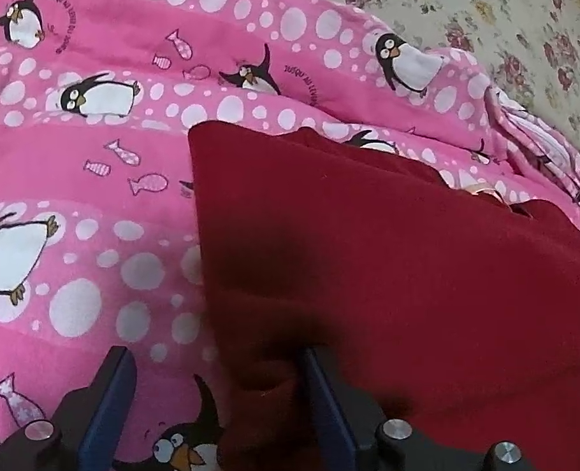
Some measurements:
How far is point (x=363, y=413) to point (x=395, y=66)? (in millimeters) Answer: 242
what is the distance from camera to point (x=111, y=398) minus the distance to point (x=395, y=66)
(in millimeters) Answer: -170
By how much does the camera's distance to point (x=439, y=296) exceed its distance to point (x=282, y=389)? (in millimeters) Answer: 36
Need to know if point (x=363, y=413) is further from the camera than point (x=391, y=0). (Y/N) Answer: N
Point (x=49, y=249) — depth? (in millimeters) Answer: 134
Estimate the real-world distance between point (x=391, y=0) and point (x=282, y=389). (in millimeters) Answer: 296
